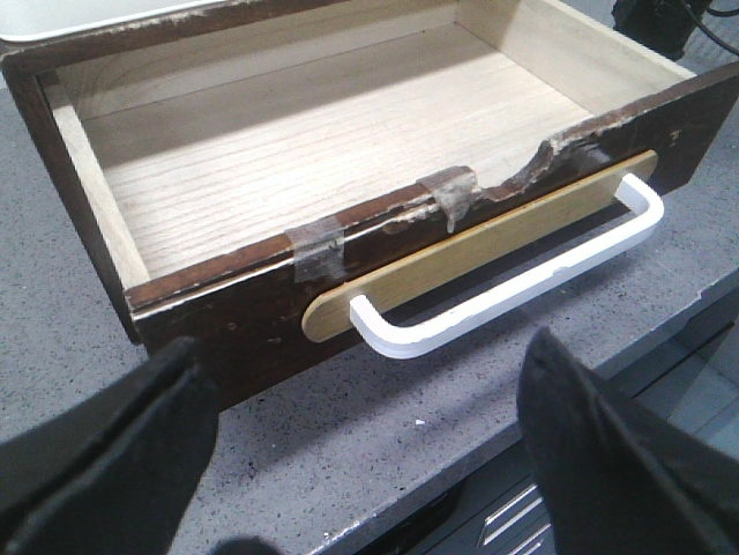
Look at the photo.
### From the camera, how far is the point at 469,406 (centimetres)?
Approximately 35.6 centimetres.

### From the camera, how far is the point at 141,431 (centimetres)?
Approximately 8.2 centimetres.

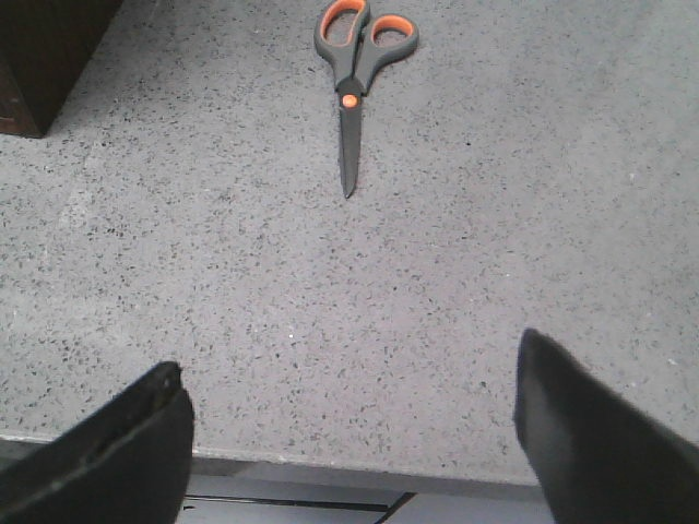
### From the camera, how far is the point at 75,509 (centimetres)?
Approximately 7.1 centimetres.

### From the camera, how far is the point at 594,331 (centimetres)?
Approximately 29.6 centimetres.

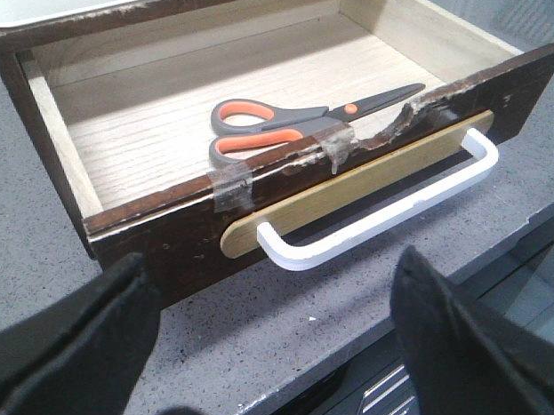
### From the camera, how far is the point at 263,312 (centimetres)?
Approximately 35.7 centimetres.

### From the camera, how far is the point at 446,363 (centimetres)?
Approximately 8.8 centimetres.

